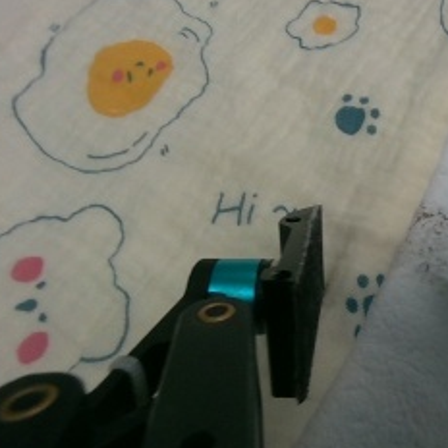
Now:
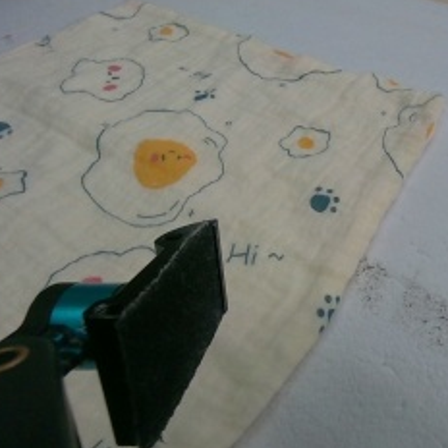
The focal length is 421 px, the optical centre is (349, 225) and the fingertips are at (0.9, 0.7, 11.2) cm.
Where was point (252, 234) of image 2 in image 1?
[249, 177]
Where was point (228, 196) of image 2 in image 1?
[216, 118]
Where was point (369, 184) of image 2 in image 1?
[424, 85]
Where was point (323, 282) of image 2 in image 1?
[356, 254]
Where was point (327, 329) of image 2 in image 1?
[365, 325]
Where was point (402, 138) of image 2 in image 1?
out of view
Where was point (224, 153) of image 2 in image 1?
[209, 50]
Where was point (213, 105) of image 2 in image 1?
out of view
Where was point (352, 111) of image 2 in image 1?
out of view
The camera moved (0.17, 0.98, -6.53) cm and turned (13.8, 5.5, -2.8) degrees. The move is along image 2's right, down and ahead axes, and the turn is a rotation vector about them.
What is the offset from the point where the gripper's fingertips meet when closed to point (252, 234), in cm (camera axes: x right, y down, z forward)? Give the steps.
Match in image 1: (249, 177)
Lens distortion: small
With the camera's turn undone = (249, 177) rotated by (-13.8, -5.5, 2.8) degrees = (205, 273)
Parallax in x = 205 - 252 = -47 px
Pixels from centre = 205 - 349 = -144 px
Depth = (focal length * move right - pixels from centre * move ahead) / parallax = (421 * 0.17 - (-144) * (-6.53)) / (-47) = (71.57 - 940.32) / (-47) = -868.75 / (-47) = 18.5 cm
Right of the camera = (x - centre x) * depth / focal length = (252 - 349) * 18.5 / 421 = -4.3 cm
Down from the camera = (y - centre y) * depth / focal length = (234 - 225) * 18.5 / 421 = 0.4 cm
Offset = (right, down, depth) - fingertips = (-4.3, 0.4, 18.5) - (0.9, 0.7, 11.2) = (-5.2, -0.3, 7.3) cm
Between the fingers? no
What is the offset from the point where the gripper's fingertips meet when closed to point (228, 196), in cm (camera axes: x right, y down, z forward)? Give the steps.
Match in image 1: (216, 118)
Lens distortion: small
With the camera's turn undone = (216, 118) rotated by (-13.8, -5.5, 2.8) degrees = (178, 213)
Parallax in x = 178 - 228 = -50 px
Pixels from centre = 178 - 349 = -171 px
Depth = (focal length * move right - pixels from centre * move ahead) / parallax = (421 * 0.17 - (-171) * (-6.53)) / (-50) = (71.57 - 1116.63) / (-50) = -1045.06 / (-50) = 20.9 cm
Right of the camera = (x - centre x) * depth / focal length = (228 - 349) * 20.9 / 421 = -6.0 cm
Down from the camera = (y - centre y) * depth / focal length = (196 - 225) * 20.9 / 421 = -1.4 cm
Offset = (right, down, depth) - fingertips = (-6.0, -1.4, 20.9) - (0.9, 0.7, 11.2) = (-6.9, -2.1, 9.7) cm
Between the fingers? no
